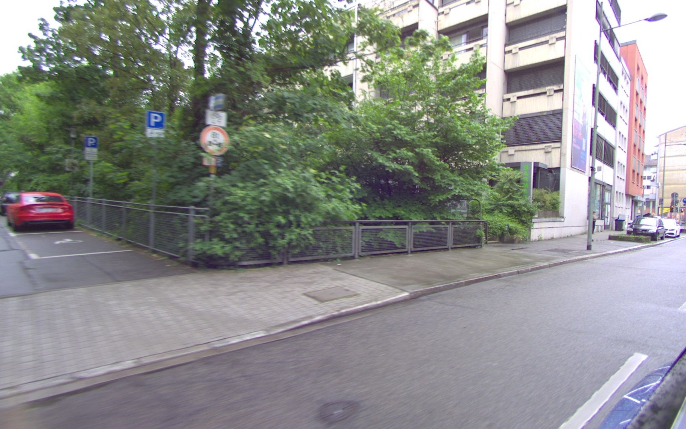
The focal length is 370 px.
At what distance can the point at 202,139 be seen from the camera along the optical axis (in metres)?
7.74

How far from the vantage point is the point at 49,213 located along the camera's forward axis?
13.5m

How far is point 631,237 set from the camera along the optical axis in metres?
22.2

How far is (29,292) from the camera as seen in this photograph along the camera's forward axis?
5561 millimetres

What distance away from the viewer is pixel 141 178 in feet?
37.7

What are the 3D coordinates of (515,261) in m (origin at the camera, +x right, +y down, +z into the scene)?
(4.89, 1.27, 10.63)

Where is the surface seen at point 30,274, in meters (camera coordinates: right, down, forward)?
(-5.77, 1.07, 6.76)

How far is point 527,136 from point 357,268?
20.5 metres

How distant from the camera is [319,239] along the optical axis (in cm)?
921

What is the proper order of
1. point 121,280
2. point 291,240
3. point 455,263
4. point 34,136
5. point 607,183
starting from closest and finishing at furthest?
1. point 121,280
2. point 291,240
3. point 455,263
4. point 34,136
5. point 607,183

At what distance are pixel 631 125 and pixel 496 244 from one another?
3462 cm

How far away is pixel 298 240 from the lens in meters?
8.38

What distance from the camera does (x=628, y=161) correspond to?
3786 cm

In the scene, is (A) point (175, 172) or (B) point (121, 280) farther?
(A) point (175, 172)

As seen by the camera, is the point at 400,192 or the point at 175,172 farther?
the point at 400,192

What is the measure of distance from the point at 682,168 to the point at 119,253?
101897mm

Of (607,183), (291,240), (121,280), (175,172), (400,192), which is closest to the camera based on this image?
(121,280)

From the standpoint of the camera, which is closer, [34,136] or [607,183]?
[34,136]

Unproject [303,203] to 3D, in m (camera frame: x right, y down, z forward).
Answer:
(-0.90, -0.25, 8.39)

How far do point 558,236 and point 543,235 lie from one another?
8.56 feet

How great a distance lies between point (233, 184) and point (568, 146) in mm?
21874

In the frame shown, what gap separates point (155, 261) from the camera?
831 centimetres

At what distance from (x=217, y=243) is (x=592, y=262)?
11.2 metres
